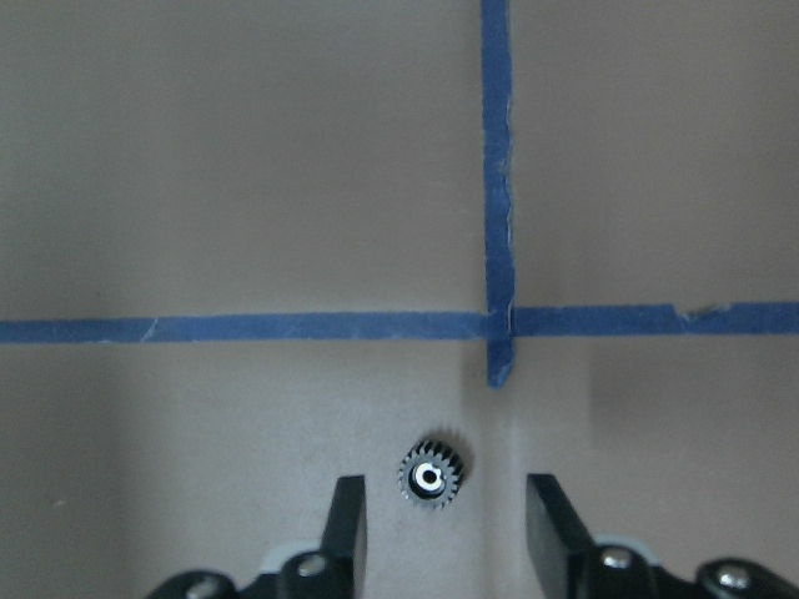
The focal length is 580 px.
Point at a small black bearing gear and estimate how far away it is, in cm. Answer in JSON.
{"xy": [431, 471], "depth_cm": 20.6}
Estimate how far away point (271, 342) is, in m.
0.221
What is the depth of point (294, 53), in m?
0.212
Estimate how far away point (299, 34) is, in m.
0.211
